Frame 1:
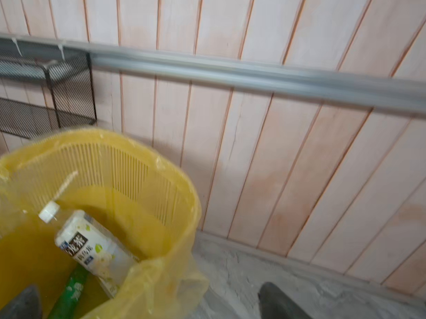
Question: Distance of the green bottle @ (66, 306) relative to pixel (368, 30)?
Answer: 560 millimetres

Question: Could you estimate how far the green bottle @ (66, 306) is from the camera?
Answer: 305 millimetres

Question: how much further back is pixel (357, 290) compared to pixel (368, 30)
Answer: 192 millimetres

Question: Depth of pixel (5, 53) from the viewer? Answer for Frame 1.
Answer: 376 millimetres

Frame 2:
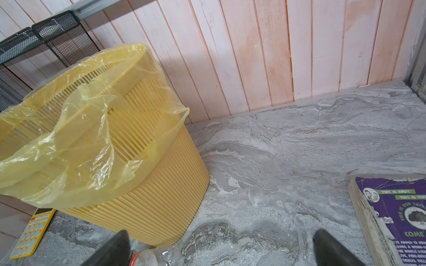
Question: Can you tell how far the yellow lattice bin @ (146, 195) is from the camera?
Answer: 290 millimetres

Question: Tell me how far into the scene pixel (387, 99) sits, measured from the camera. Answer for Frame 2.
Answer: 415 millimetres

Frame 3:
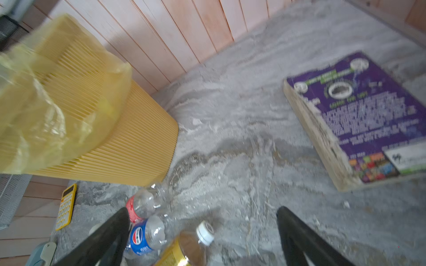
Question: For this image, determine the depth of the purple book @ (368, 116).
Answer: 212 millimetres

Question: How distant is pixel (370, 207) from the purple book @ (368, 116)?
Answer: 117 millimetres

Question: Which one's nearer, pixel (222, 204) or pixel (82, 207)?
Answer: pixel (222, 204)

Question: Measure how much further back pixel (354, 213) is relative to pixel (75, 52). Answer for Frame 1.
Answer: 172 millimetres

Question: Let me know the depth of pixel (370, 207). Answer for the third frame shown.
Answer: 195 millimetres

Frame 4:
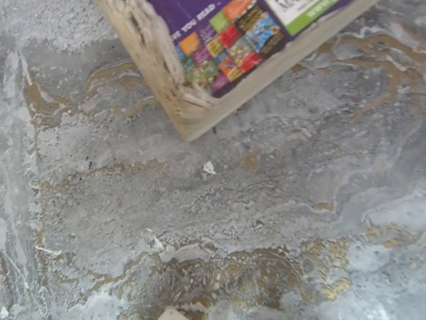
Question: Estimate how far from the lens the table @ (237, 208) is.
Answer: 160 millimetres

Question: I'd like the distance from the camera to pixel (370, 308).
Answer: 150 millimetres

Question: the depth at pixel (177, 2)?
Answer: 139 millimetres

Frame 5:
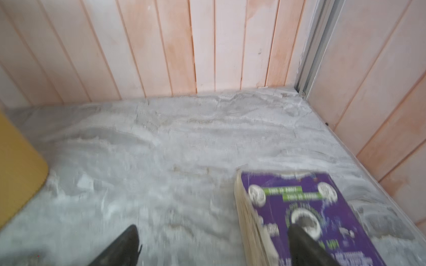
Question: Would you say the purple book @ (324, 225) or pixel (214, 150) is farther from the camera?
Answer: pixel (214, 150)

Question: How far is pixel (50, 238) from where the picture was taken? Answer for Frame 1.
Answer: 333 millimetres

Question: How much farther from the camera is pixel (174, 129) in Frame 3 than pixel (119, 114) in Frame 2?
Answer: 194 millimetres

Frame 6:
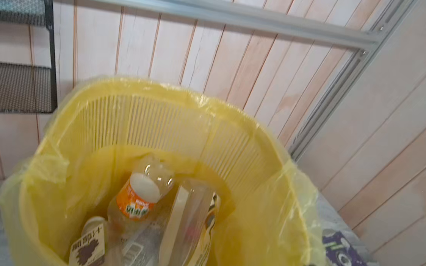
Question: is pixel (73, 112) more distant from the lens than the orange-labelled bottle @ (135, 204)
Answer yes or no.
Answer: no

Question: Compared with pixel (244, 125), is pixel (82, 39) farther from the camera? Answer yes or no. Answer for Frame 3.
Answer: no

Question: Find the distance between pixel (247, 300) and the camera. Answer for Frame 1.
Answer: 493 millimetres

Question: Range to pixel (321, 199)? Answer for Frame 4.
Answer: 156 millimetres

